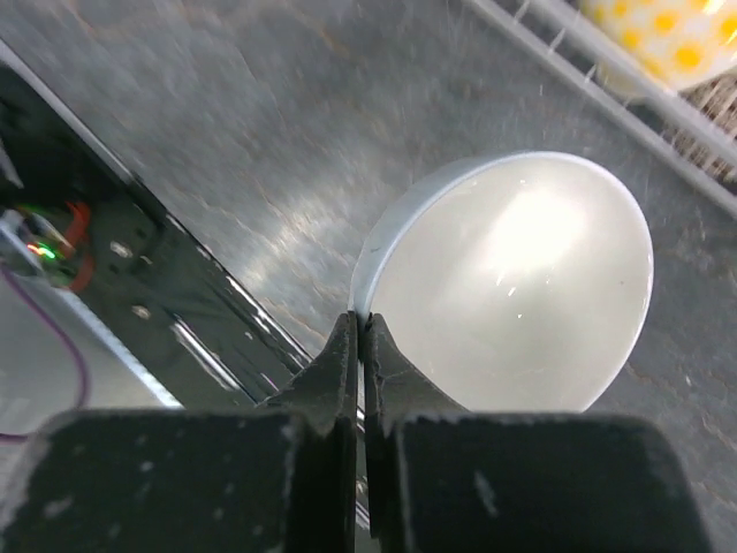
<question>Is the spot at [392, 119] nearer than 60cm to the camera or not?
a: Yes
b: No</question>
<answer>a</answer>
<question>How far does the camera sit from the spot at [578, 501]?
a: 3cm
b: 5cm</question>
<answer>a</answer>
<question>What distance separates the spot at [171, 459] from the camera?
a: 3cm
b: 2cm</question>
<answer>a</answer>
<question>I want the depth gap: how far behind the spot at [504, 463] is the spot at [344, 377]?
a: 6cm
b: 11cm</question>
<answer>a</answer>
<question>What distance is the spot at [261, 144] from the camera at?
a: 48cm
b: 34cm</question>
<answer>b</answer>
<question>If you measured straight from the spot at [171, 459] to the spot at [261, 144] with a ruler, what would you get?
a: 71cm
b: 33cm
c: 7cm
d: 15cm</question>
<answer>b</answer>
<question>Looking at this photo, what's the depth of the spot at [12, 371]?
a: 68cm
b: 41cm</question>
<answer>b</answer>
<question>Give the 3D distance separating the spot at [504, 463] and the spot at [12, 371].
a: 52cm
b: 26cm
c: 7cm
d: 13cm</question>
<answer>a</answer>
